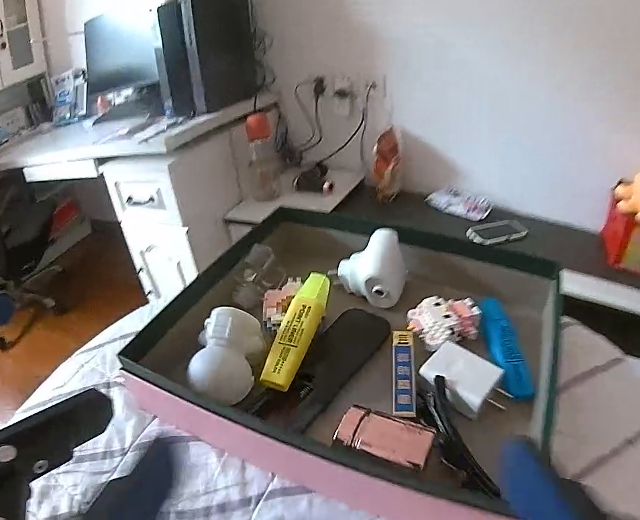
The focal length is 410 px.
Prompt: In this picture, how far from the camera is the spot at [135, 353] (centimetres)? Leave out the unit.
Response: 26.9

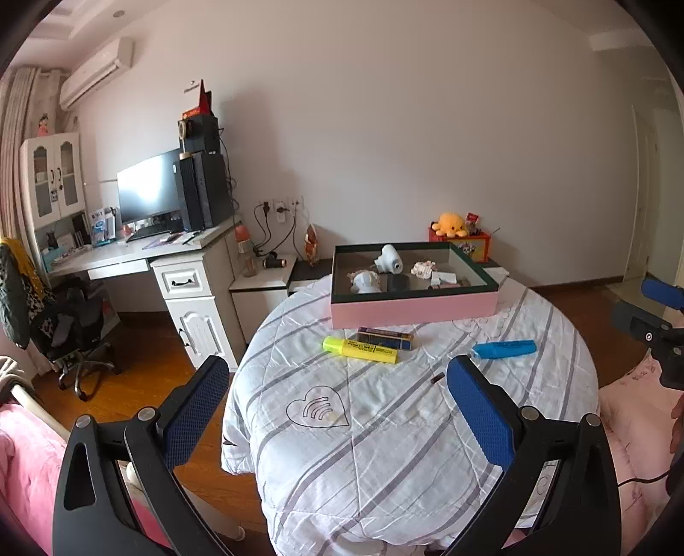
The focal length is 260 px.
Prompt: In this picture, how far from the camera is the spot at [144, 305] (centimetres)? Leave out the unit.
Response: 170.6

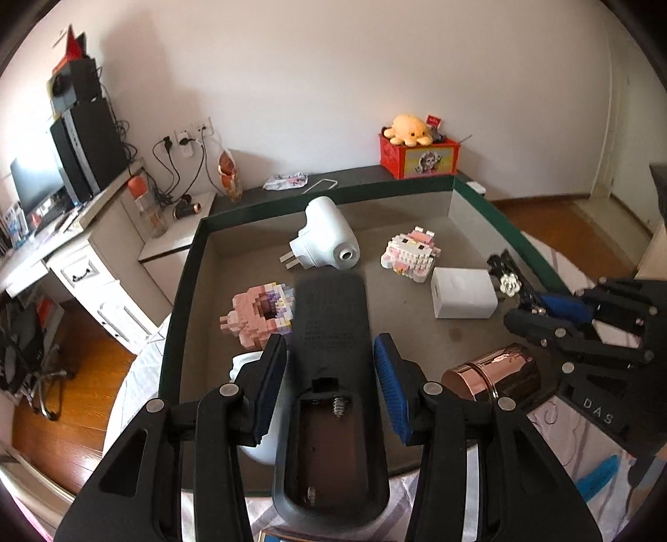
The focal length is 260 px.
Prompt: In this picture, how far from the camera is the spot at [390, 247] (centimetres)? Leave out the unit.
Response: 21.6

